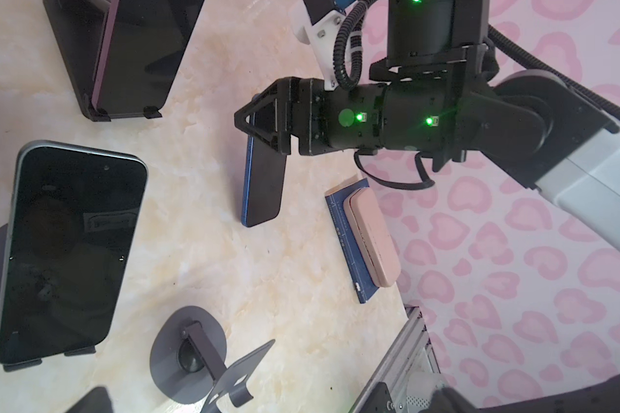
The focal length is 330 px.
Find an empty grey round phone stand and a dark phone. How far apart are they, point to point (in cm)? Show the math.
Empty grey round phone stand: pixel (191, 355), depth ≈ 32.7 cm
Dark phone: pixel (67, 254), depth ≈ 21.0 cm
Difference across the image ≈ 11.7 cm
Depth difference = 32.7 - 21.0 = 11.7 cm
Distance = sqrt(difference across the image^2 + depth difference^2) = sqrt(11.7^2 + 11.7^2) = 16.5 cm
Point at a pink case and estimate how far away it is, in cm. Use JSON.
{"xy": [368, 241], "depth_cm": 56.3}
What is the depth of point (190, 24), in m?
0.278
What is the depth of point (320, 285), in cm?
50.2
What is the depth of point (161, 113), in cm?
36.5
